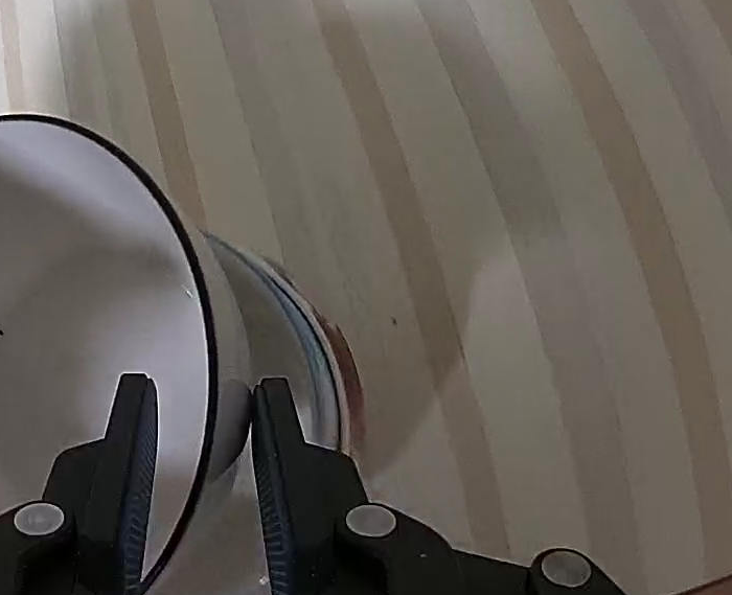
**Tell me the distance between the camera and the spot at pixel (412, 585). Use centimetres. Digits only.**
7.1

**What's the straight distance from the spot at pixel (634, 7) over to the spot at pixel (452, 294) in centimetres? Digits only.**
11.9

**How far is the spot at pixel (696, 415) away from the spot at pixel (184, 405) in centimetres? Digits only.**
15.8

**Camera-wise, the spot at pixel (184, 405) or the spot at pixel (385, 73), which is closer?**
spot at pixel (184, 405)

